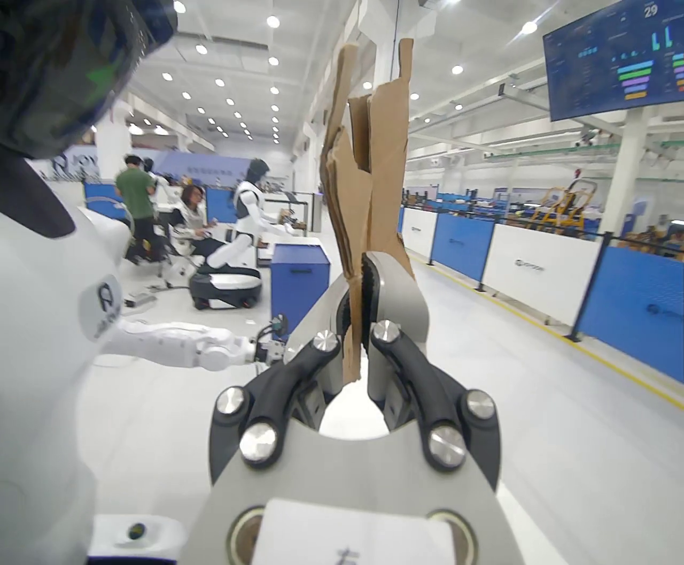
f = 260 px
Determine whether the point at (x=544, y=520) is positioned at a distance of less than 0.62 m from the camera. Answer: no
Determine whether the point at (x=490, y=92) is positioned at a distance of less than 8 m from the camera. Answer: yes
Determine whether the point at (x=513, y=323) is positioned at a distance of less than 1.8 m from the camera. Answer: no
